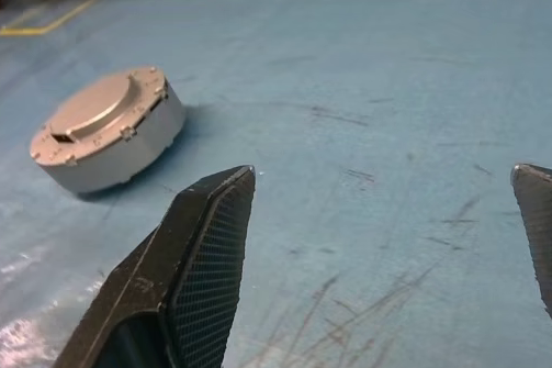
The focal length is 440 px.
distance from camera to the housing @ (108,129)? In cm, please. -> About 27 cm.
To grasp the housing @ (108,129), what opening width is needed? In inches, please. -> It measures about 4 in.
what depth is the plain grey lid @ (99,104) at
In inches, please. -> Approximately 11 in.
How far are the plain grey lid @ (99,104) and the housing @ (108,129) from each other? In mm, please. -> Roughly 22 mm.
